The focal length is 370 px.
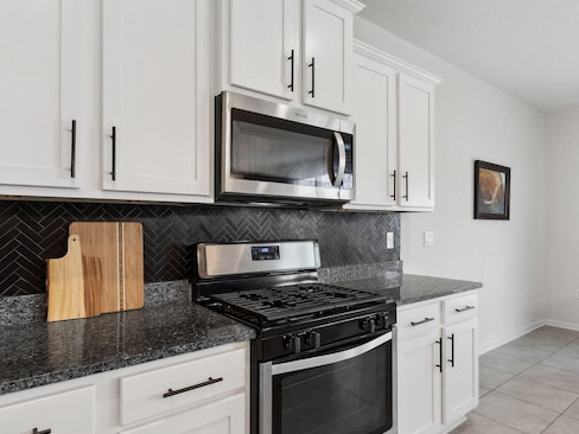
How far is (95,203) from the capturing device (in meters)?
1.61

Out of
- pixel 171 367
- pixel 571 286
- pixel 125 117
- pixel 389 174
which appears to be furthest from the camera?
pixel 571 286

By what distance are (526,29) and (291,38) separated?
2032 mm

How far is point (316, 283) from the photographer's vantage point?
2.08 metres

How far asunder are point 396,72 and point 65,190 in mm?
1929

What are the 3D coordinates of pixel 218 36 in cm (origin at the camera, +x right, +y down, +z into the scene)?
(-29, -75, 160)

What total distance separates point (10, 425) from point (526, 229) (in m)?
4.91

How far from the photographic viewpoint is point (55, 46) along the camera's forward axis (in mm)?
1286

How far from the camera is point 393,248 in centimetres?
275

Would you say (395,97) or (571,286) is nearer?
(395,97)

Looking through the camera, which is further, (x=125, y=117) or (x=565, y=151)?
(x=565, y=151)

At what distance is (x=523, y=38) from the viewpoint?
2.84m

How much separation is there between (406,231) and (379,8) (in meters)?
1.59

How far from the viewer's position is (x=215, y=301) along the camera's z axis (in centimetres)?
170

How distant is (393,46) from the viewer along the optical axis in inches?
113

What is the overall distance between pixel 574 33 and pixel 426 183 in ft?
5.56

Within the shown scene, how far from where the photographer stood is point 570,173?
14.6 ft

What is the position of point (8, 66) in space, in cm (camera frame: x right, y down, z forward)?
(-86, -46, 121)

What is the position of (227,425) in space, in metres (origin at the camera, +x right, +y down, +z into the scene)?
(-0.21, 0.71, 1.26)

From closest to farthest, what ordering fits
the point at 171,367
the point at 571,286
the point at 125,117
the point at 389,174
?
the point at 171,367 < the point at 125,117 < the point at 389,174 < the point at 571,286

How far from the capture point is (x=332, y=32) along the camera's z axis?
1915 mm

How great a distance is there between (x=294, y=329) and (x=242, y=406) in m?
0.32

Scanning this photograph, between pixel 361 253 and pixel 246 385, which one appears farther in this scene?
pixel 361 253
